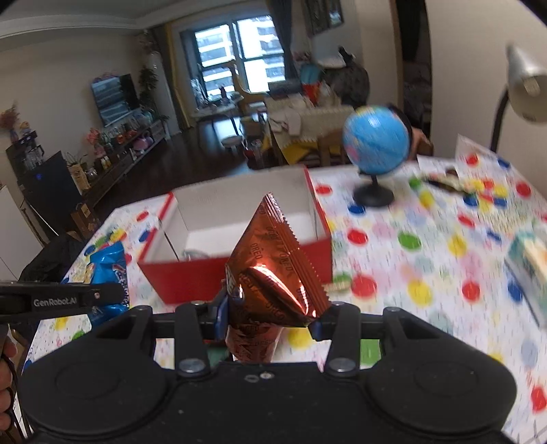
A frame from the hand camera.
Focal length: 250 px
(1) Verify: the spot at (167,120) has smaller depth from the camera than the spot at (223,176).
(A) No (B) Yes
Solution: (A) No
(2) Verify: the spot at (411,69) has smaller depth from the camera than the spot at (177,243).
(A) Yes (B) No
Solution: (B) No
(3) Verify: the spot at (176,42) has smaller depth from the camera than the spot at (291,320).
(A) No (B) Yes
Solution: (A) No
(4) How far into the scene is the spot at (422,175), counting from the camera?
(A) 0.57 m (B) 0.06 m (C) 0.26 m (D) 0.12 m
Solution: (A) 0.57 m
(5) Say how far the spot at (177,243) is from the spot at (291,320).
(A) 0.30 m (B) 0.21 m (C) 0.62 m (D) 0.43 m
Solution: (D) 0.43 m
